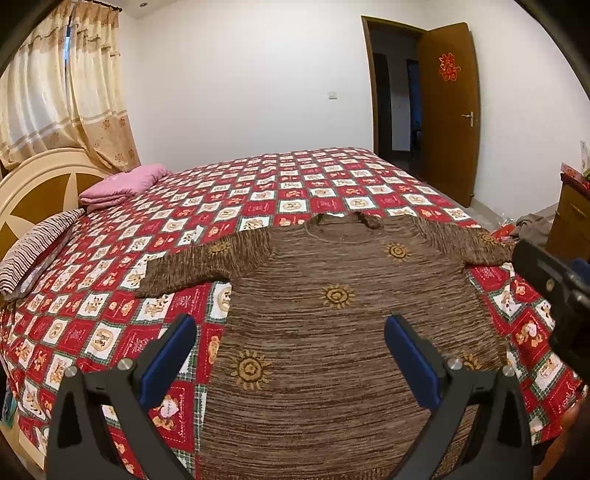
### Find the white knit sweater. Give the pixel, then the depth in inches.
The camera can't see the white knit sweater from here.

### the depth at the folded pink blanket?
41.7 inches

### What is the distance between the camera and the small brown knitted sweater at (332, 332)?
11.0 inches

